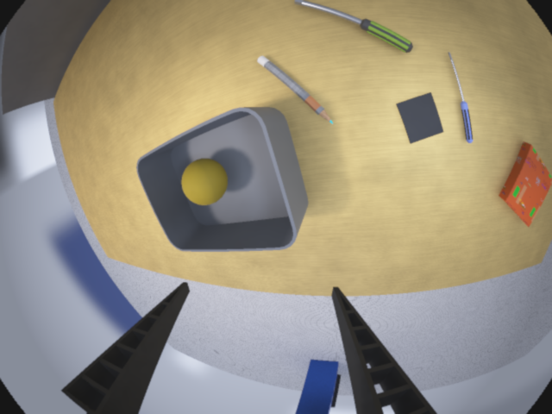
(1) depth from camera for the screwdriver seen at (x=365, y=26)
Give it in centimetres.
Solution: 14 centimetres.
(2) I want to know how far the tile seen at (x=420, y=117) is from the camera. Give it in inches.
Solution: 7 inches.
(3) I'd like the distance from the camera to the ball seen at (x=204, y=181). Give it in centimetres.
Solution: 24 centimetres.
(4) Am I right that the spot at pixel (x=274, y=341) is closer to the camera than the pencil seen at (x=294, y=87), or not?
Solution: No.
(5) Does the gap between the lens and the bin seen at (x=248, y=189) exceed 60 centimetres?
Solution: No.
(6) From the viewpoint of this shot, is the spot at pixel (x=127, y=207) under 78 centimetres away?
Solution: Yes.
